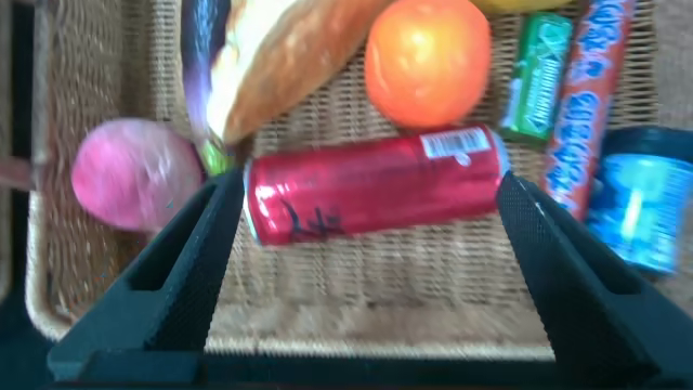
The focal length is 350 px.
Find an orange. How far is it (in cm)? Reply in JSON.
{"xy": [429, 38], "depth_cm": 18.7}
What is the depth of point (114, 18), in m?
0.255
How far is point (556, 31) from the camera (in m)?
0.227
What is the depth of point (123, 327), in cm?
6.6
